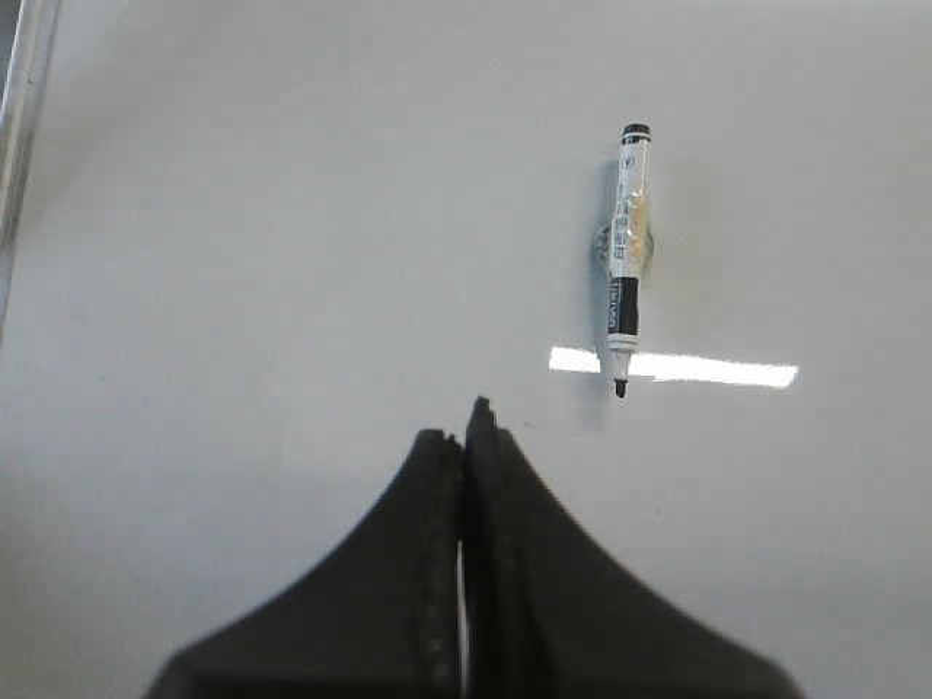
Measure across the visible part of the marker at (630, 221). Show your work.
Actual size ~ 12.8 cm
Edge pixels: (613, 375), (642, 123)
Size in the image = sqrt((642 - 613)**2 + (375 - 123)**2) = 254 px
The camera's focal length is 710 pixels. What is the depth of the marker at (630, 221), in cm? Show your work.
Depth = focal length * actual size / size in the image = 710 * 12.8 / 254 = 35.8 cm
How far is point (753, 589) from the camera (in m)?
0.353
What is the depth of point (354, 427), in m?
0.371
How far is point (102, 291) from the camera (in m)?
0.385
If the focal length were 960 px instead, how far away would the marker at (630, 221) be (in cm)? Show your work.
Depth = focal length * actual size / size in the image = 960 * 12.8 / 254 = 48.4 cm
